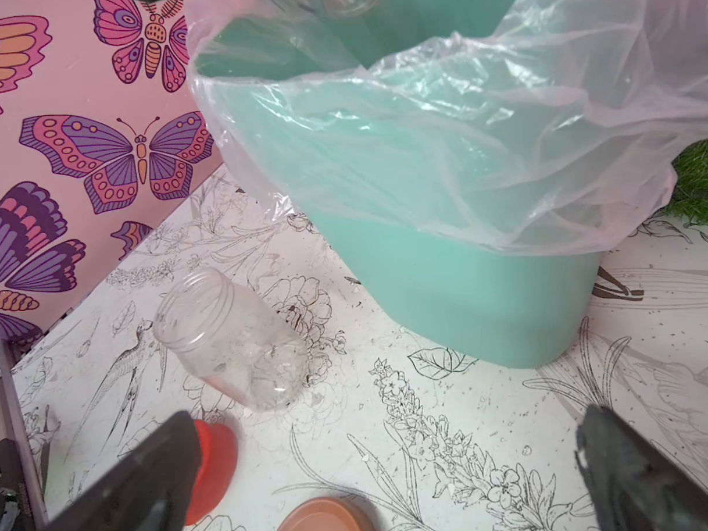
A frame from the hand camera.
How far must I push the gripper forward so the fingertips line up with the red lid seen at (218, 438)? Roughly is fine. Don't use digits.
sixteen centimetres
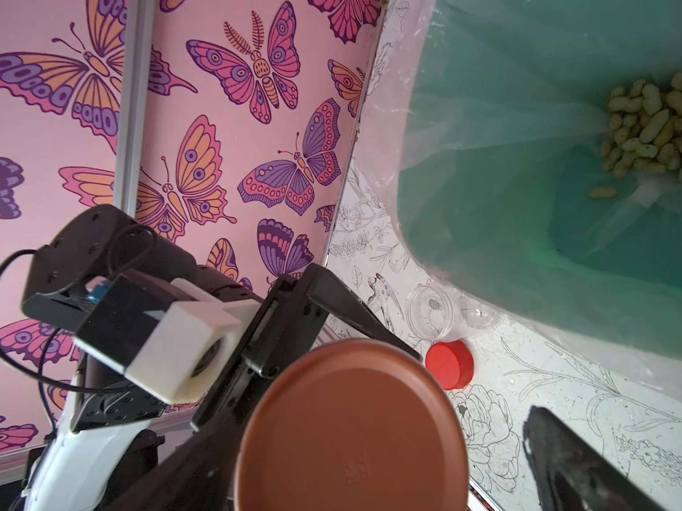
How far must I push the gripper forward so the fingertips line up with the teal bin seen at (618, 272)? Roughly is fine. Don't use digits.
twenty-two centimetres
